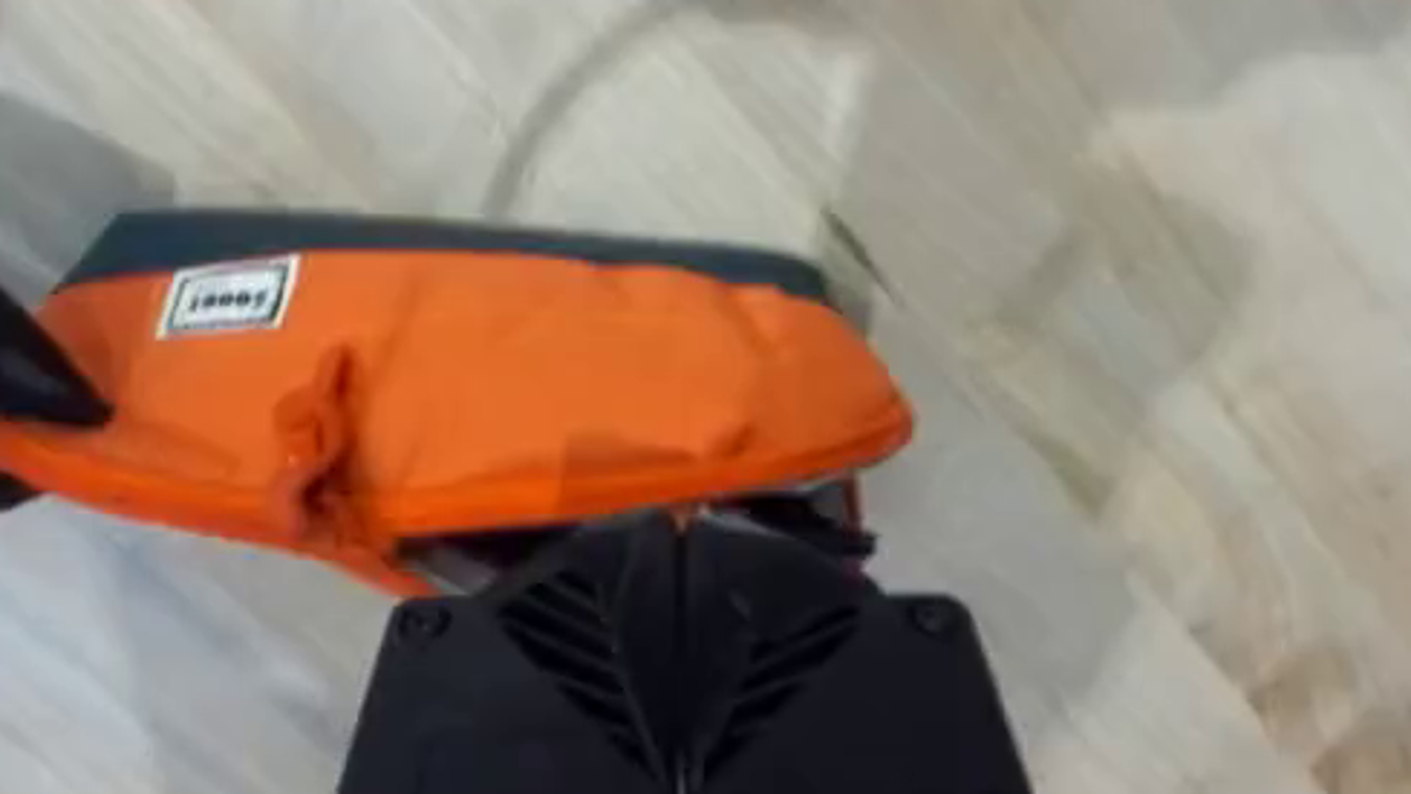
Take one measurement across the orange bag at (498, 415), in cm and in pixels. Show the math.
True span ≈ 19.7 cm
Edges: (91, 381), (896, 449)
Span in pixels = √((896 - 91)² + (449 - 381)²) = 808 px
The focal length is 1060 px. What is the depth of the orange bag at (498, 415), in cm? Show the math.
Distance = focal length · true span / span in pixels = 1060 · 19.7 / 808 = 25.8 cm
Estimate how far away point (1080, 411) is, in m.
0.295
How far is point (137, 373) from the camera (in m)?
0.263
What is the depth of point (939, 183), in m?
0.276
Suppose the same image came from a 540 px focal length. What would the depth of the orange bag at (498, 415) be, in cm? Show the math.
Distance = focal length · true span / span in pixels = 540 · 19.7 / 808 = 13.2 cm
